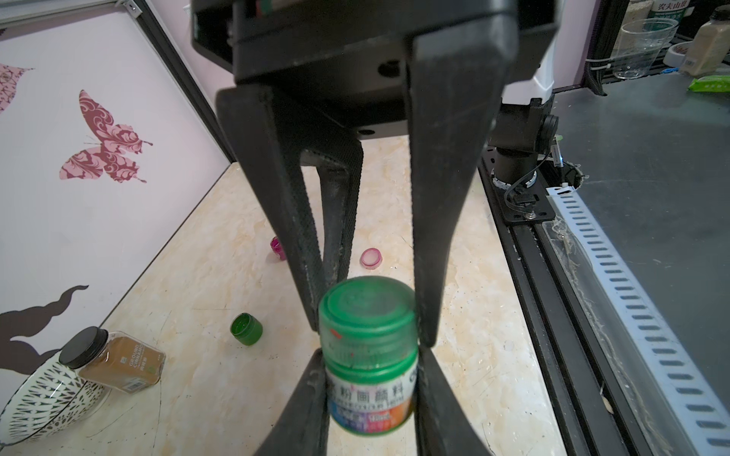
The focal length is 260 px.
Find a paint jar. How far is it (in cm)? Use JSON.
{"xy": [368, 336], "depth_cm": 7.3}
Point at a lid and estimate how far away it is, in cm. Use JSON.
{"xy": [82, 349], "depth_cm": 30.3}
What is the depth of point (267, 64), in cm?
6.8
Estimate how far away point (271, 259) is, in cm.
48.1
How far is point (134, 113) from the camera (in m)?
0.598
